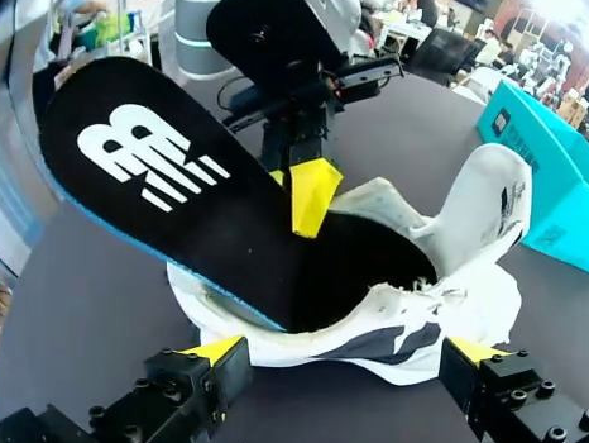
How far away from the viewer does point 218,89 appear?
46.1 centimetres

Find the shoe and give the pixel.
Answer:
(430, 313)

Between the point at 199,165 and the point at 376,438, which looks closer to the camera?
the point at 199,165

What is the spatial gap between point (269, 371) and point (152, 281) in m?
0.135

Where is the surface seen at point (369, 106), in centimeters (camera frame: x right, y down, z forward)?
(13.3, -21.9, 45.7)

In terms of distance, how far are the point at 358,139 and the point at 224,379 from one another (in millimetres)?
365

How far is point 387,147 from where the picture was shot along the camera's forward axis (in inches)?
14.68

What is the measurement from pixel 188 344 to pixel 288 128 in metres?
0.180

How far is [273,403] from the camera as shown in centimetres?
16.6

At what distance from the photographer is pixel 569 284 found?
0.769ft

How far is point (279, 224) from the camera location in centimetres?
13.3

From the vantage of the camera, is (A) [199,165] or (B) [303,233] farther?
(B) [303,233]

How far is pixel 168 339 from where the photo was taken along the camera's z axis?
190 mm

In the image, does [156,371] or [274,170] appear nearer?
[156,371]

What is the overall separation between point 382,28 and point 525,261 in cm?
239.6

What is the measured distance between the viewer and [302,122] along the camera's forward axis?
155 mm

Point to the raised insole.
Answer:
(166, 191)

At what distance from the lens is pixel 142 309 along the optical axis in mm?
203

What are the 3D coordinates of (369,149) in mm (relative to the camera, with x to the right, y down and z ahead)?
(105, -105, 363)
